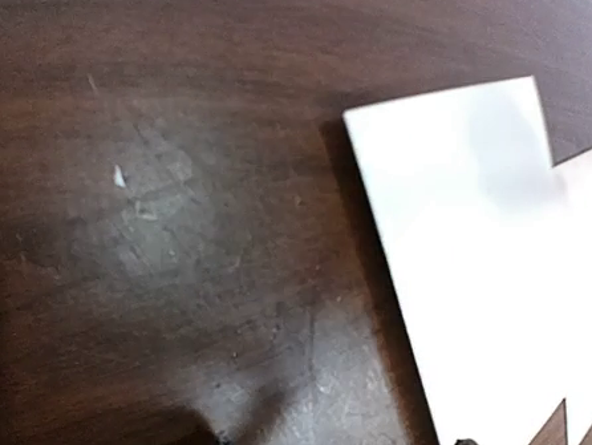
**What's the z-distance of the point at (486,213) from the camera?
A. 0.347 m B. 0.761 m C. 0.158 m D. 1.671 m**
C.

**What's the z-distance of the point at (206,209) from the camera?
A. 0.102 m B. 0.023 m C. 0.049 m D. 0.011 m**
A.

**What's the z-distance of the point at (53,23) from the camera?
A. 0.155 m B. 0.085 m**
B.

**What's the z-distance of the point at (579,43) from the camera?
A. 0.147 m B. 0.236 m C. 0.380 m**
B.

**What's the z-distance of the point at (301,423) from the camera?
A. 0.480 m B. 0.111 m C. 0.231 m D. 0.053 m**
B.

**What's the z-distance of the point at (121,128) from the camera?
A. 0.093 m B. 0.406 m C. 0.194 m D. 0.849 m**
A.

